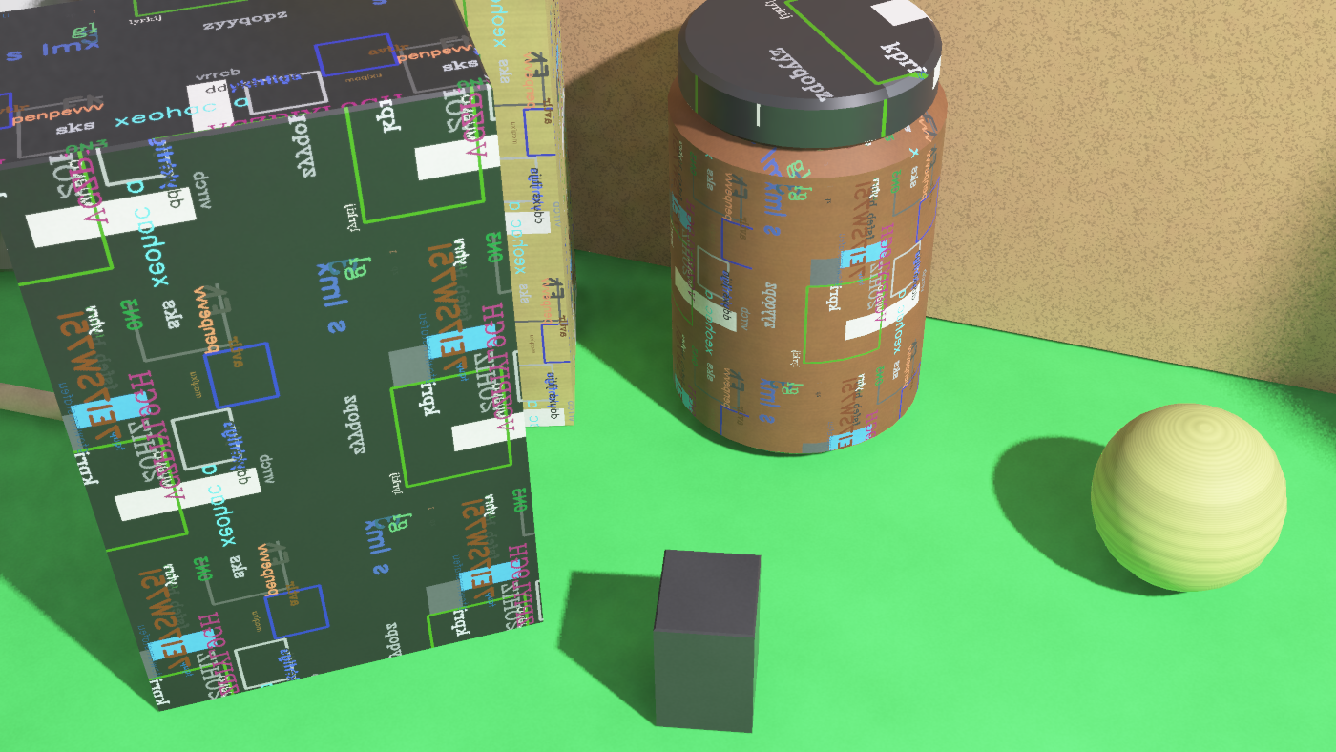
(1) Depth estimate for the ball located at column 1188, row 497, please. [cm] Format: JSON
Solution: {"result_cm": 43}
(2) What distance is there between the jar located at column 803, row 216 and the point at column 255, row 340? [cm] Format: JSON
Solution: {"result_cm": 15}
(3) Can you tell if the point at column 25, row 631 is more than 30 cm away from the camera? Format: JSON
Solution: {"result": true}
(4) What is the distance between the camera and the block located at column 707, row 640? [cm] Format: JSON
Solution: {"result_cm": 40}
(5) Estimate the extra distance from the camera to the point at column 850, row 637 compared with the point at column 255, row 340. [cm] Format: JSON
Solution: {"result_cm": 8}
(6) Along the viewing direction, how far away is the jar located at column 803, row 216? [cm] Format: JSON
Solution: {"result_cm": 44}
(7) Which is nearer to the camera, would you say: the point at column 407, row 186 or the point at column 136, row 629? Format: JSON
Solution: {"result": "point at column 407, row 186"}
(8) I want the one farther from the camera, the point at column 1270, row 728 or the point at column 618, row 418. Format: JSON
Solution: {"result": "point at column 618, row 418"}
